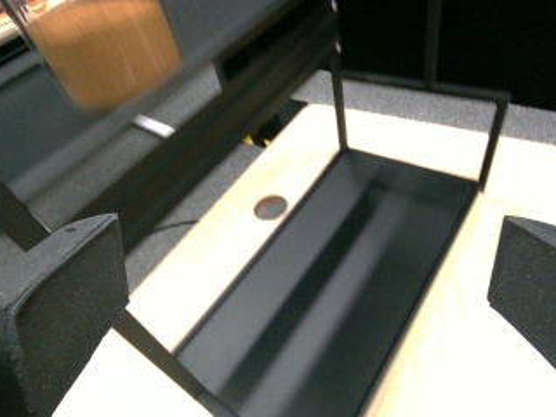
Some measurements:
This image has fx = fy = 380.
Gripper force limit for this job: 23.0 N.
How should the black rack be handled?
Grip it by its thin frame gently and avoid knocking it over.
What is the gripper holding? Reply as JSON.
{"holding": null}
How far back from the lens is the surface at 445,386 (centimeters)? A rough figure will do.
The estimated depth of the surface at 445,386 from the camera is 37 centimetres.
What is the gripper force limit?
The gripper force limit is 23.0 N.
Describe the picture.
A black metal-framed rack with a dark flat base stands on a pale wooden table with a round hole, seen between two dark gripper fingers.
What's the range from the camera to the tabletop at 270,207 (centimeters)? A rough figure will do.
The tabletop at 270,207 lies at roughly 59 centimetres from the camera.
